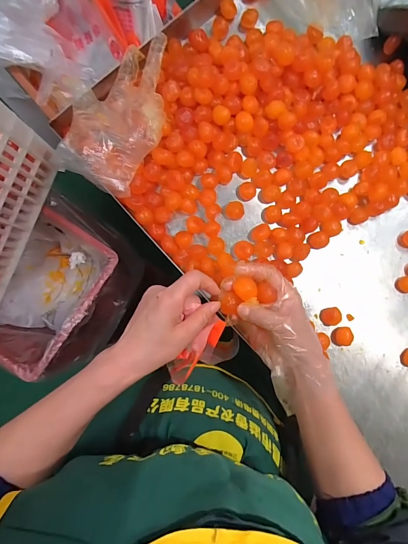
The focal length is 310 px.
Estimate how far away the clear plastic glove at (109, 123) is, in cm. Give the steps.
Endpoints: (164, 35), (81, 175)
Real size ≈ 24.2 cm
Size in pixels = sqrt((164 - 81)^2 + (175 - 35)^2) = 163 px
Depth = focal length * real size / size in pixels = 310 * 24.2 / 163 = 46.0 cm
